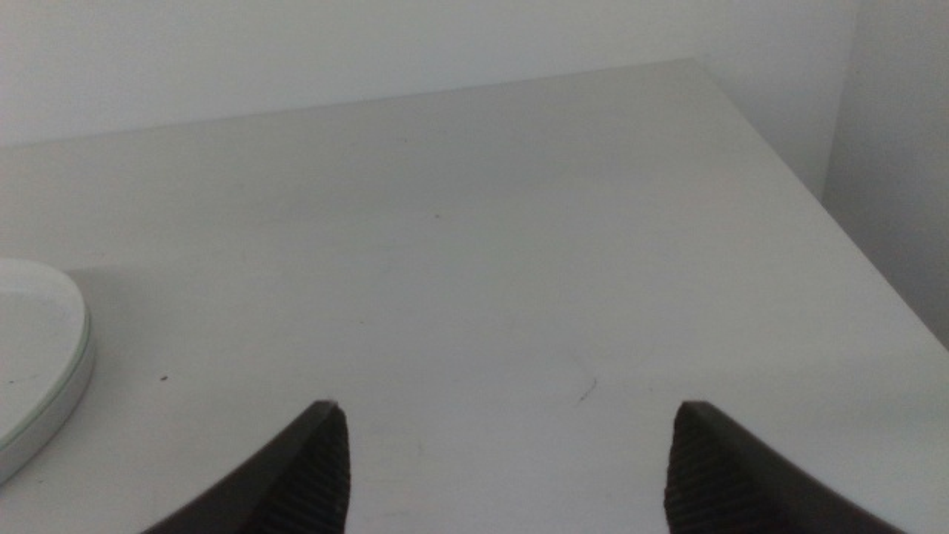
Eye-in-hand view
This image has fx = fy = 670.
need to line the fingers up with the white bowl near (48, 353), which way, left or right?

Left.

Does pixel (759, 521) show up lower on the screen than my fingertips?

Yes.

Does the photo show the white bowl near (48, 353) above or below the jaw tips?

Above.

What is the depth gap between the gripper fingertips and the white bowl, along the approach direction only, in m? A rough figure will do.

~0.22 meters.

